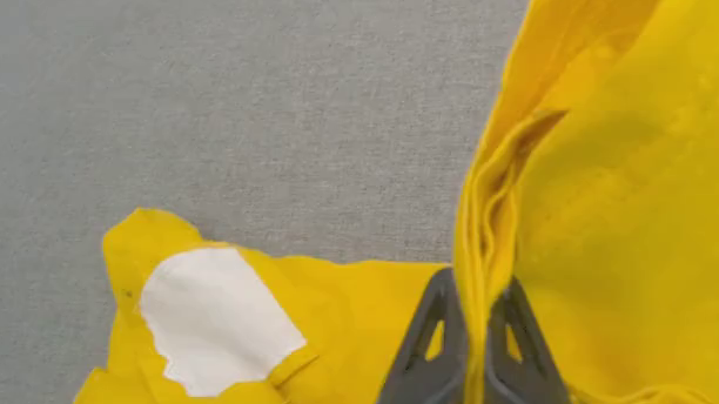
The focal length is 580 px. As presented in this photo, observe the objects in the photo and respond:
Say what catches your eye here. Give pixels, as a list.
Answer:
- yellow cloth (674, 196)

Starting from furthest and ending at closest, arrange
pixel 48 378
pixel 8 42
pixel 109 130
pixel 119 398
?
pixel 8 42 > pixel 109 130 > pixel 48 378 > pixel 119 398

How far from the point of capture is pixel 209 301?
0.783ft

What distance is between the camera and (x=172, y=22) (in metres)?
0.398

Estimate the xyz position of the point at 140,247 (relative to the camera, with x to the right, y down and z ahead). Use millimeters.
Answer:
(-93, 20, 265)

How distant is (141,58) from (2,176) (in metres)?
0.110

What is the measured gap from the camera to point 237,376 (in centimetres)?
22.9

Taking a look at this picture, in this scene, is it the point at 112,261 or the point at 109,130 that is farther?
the point at 109,130

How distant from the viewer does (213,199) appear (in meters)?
0.295

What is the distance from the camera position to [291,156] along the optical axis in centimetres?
28.8

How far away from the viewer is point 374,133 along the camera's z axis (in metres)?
0.275

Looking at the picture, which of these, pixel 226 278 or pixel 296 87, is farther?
pixel 296 87

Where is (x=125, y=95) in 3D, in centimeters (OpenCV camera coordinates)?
(-13.7, -6.3, 37.4)

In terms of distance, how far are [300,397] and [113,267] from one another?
10.9 cm

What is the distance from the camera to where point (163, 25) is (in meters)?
0.400

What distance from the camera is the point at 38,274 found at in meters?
0.327

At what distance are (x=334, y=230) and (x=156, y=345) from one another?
8.7 centimetres

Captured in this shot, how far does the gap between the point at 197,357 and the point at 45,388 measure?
99 mm
